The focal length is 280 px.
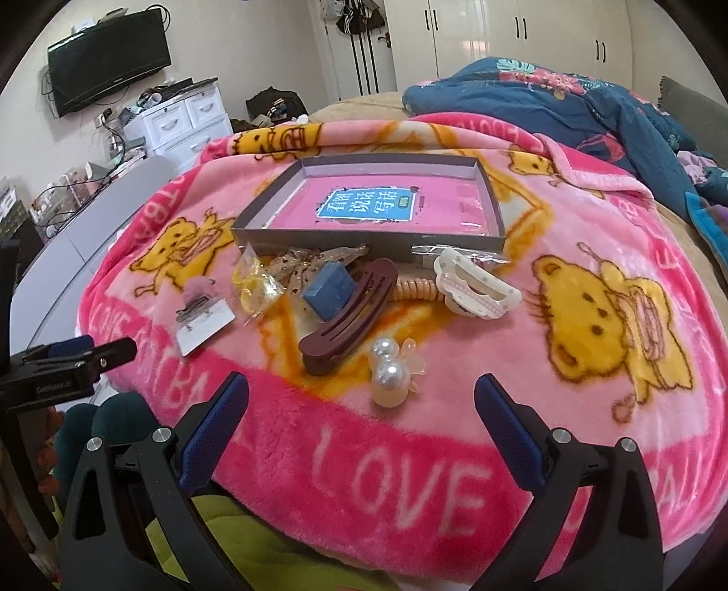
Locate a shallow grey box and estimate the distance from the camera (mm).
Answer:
[364, 237], 262 mm

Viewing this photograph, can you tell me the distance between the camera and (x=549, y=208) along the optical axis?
317 mm

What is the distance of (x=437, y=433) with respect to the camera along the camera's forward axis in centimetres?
16.2

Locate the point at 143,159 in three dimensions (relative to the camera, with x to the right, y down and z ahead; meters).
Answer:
(-1.086, -0.693, 0.934)

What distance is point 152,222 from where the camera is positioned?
412 millimetres

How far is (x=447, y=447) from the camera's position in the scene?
0.154 metres

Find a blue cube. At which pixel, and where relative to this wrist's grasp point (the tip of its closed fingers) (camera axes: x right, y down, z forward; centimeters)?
(329, 288), offset (-2.7, -4.5, 9.5)

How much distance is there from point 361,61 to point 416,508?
3.595 meters

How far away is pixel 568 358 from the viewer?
17.6 centimetres

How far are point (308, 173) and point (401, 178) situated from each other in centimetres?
16.7

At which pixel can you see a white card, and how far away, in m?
(202, 325), 0.238 m

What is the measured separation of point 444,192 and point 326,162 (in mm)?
210

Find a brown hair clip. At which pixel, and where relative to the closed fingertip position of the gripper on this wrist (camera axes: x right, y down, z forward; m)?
[350,309], offset (-0.010, -0.028, 0.098)

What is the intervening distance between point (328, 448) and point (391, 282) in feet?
0.449

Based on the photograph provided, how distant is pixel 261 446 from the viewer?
0.172m

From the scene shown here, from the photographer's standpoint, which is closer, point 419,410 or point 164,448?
point 164,448

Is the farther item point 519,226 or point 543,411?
point 519,226

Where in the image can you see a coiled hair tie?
[417,288]

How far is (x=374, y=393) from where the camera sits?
17.4 centimetres

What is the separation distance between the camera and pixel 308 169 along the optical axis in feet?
1.482

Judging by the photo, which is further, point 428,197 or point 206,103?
point 206,103

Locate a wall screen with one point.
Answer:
(108, 59)

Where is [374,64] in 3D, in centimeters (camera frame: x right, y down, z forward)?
(14.4, -264.3, 231.2)
